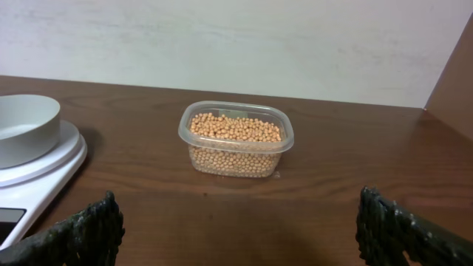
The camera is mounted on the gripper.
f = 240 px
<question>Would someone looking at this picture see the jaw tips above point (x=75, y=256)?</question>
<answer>Yes.</answer>
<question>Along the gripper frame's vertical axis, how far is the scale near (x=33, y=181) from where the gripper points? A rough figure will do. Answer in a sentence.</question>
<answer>Shift 10 cm down.</answer>
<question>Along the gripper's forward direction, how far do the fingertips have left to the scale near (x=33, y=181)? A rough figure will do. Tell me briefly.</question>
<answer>16 cm more.</answer>
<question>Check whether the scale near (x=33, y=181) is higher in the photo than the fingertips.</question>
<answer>Yes.</answer>
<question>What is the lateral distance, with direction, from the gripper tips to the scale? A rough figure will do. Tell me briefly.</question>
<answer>24 cm left, approximately.</answer>
